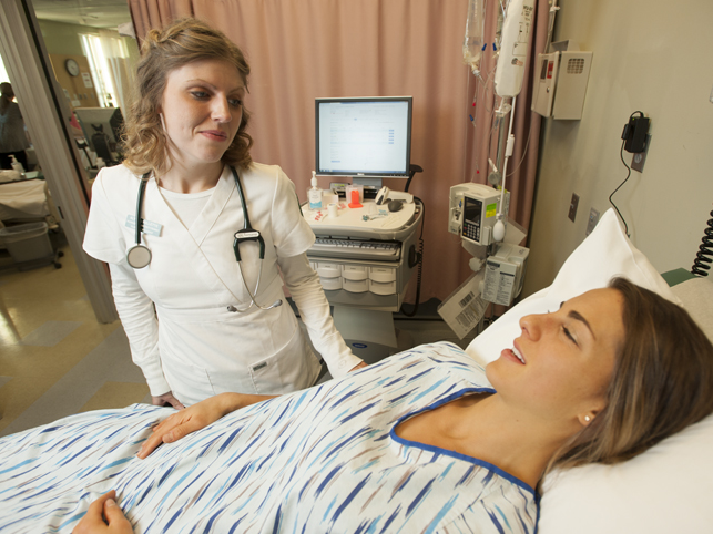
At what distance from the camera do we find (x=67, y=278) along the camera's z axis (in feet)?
11.4

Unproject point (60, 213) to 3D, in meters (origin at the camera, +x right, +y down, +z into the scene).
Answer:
(-1.78, -0.32, 2.44)

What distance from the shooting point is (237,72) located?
1.04 m

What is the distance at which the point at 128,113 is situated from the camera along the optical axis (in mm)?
1081

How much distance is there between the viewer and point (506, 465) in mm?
819

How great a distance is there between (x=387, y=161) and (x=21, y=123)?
2745 mm

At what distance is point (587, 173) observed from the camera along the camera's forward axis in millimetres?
1581

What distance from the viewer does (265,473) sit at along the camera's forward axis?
0.89 m

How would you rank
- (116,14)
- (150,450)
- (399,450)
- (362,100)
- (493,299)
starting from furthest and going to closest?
(116,14)
(362,100)
(493,299)
(150,450)
(399,450)

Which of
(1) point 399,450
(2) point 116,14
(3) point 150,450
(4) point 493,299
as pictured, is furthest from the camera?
(2) point 116,14

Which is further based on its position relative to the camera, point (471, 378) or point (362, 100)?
point (362, 100)

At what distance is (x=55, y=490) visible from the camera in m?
0.92

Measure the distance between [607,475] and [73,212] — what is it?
2.89 m

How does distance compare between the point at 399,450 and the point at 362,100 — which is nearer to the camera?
the point at 399,450

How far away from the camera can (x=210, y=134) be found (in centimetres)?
99

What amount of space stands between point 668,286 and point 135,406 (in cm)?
145

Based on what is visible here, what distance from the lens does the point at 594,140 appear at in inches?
59.6

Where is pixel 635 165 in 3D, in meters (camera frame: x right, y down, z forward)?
(0.90, -0.33, 1.22)

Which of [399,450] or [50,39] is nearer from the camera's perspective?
[399,450]

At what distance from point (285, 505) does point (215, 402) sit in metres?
0.40

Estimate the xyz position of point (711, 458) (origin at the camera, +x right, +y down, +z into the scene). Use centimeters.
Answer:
(56, 30, 59)

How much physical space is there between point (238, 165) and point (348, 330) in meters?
1.24

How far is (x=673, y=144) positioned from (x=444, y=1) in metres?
1.57
